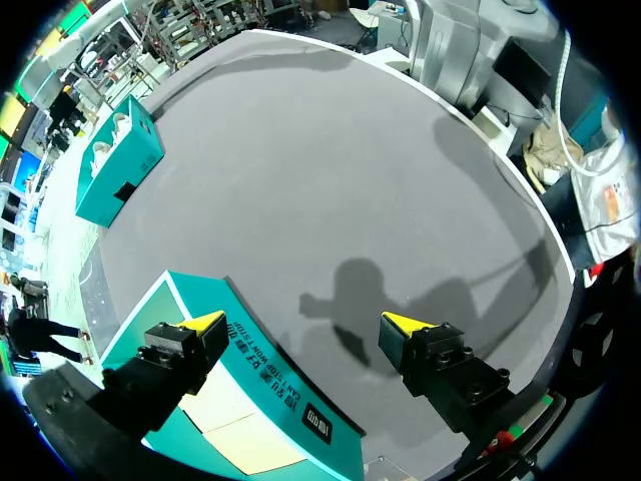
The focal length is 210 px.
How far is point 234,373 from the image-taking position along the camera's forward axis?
0.173 m

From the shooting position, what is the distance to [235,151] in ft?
1.298

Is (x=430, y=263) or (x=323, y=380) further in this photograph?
(x=430, y=263)

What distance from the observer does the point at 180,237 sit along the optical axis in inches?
14.36

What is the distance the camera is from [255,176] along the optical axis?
37.3 centimetres

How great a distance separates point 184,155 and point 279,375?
504 millimetres

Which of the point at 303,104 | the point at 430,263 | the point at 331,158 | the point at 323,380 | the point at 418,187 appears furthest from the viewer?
the point at 303,104

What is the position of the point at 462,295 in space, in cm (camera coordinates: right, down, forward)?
(24.5, 9.1, 27.9)

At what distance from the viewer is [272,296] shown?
1.044 ft

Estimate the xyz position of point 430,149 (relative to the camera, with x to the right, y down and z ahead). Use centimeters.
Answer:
(23.0, -17.8, 34.7)

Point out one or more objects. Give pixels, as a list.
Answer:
- shoebox (115, 165)

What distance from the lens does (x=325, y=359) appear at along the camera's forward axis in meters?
0.286

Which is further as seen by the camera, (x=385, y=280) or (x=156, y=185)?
(x=156, y=185)

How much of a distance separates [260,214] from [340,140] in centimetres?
20.3

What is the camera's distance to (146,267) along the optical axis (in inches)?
14.25

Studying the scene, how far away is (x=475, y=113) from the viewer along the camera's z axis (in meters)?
0.598

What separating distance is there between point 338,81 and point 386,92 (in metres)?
0.123

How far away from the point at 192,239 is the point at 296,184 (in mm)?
224
